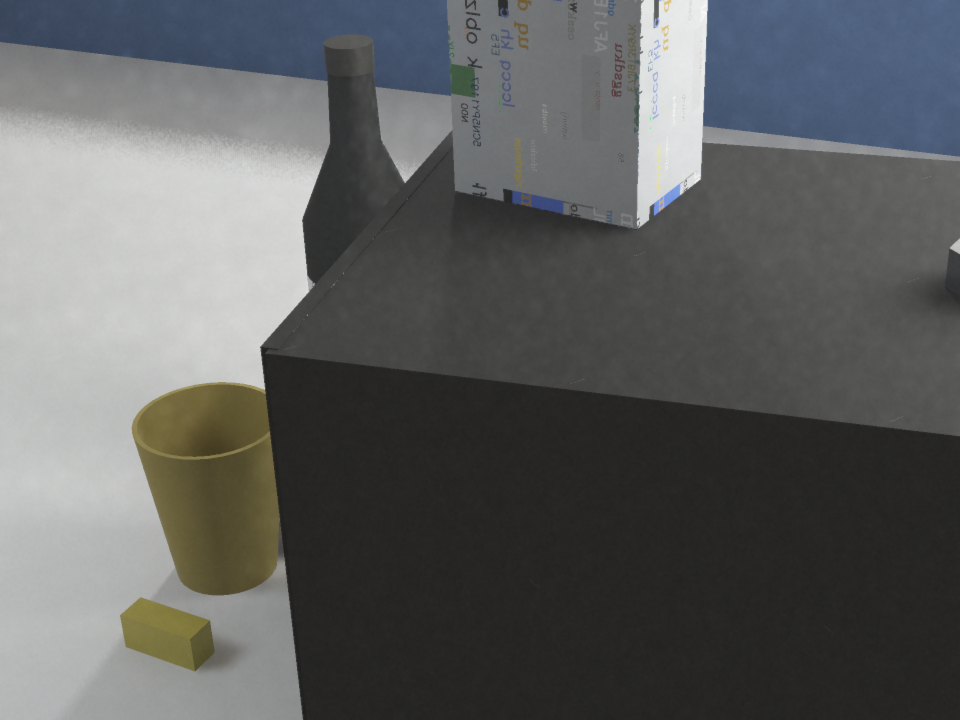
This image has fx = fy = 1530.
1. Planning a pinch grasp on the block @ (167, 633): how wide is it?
I'd put it at 1.2 in.
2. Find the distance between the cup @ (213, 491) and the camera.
The depth is 35.3 in.
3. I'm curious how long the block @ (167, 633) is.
I'd put the block @ (167, 633) at 2.2 in.
